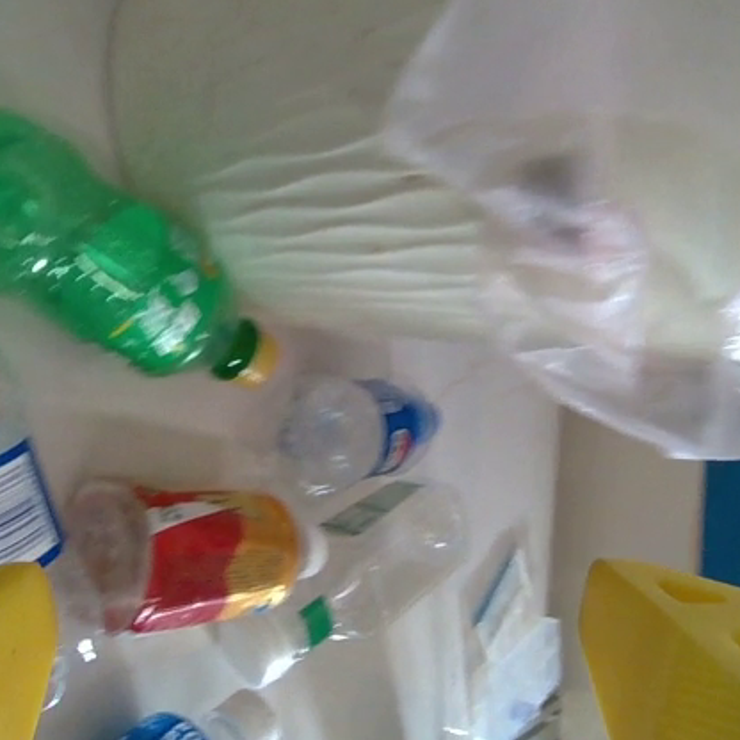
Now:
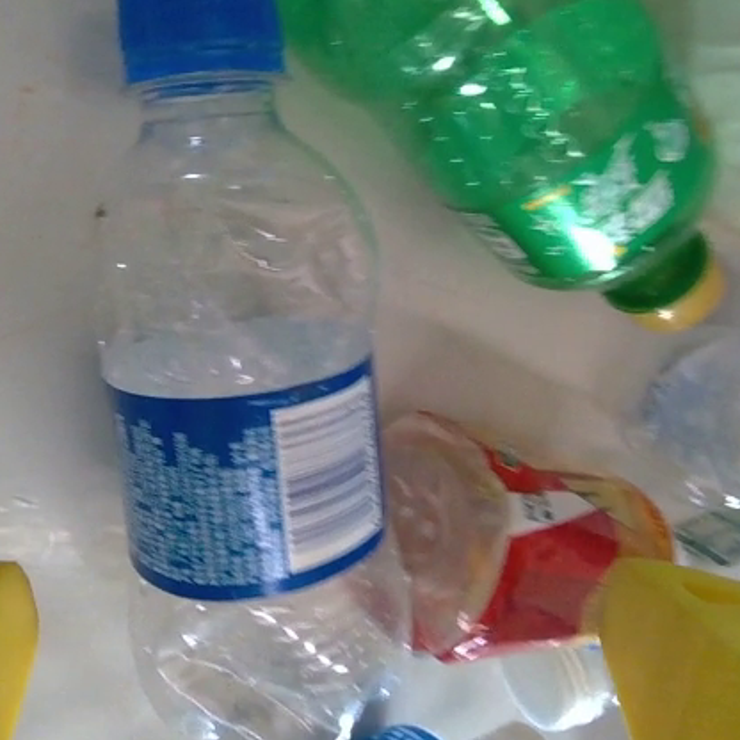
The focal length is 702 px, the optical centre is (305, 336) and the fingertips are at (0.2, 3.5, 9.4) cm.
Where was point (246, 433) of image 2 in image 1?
out of view
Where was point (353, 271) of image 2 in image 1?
[0, 396]
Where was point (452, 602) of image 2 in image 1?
[130, 593]
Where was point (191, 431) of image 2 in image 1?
out of view
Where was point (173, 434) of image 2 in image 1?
out of view
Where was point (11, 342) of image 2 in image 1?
out of view
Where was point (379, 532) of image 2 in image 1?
[57, 547]
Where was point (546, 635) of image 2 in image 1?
[201, 598]
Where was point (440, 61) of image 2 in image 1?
[32, 267]
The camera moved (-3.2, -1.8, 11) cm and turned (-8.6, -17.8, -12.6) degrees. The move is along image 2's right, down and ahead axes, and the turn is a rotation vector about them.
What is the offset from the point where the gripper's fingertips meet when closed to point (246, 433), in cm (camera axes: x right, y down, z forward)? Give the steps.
Same point in image 1: out of view, so can't triangulate
Depth ≈ 12.3 cm
Right of the camera = (x − centre x) × depth / focal length = (246 − 305) × 12.3 / 702 = -1.0 cm
Down from the camera = (y − centre y) × depth / focal length = (433 − 336) × 12.3 / 702 = 1.7 cm
Offset = (right, down, depth) − fingertips = (-1.0, 1.7, 12.3) − (0.2, 3.5, 9.4) = (-1.2, -1.8, 2.9) cm
Between the fingers? no
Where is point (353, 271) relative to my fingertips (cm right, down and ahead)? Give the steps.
Same point in image 1: (0, 396)
Lens distortion: small
Corrected for the turn = (0, 396) rotated by (8.6, 17.8, 12.6) degrees = (239, 250)
Shift in x = 239 − 353 = -114 px
Pixels from centre = 239 − 305 = -66 px
Depth = (focal length × move right − pixels from centre × move ahead) / shift = (702 × (-3.2) − (-66) × 11) / (-114) = (-2246.4 − (-726)) / (-114) = -1520.4 / (-114) = 13.3 cm
Right of the camera = (x − centre x) × depth / focal length = (353 − 305) × 13.3 / 702 = 0.9 cm
Down from the camera = (y − centre y) × depth / focal length = (271 − 336) × 13.3 / 702 = -1.2 cm
Offset = (right, down, depth) − fingertips = (0.9, -1.2, 13.3) − (0.2, 3.5, 9.4) = (0.7, -4.7, 3.9) cm
Between the fingers? no
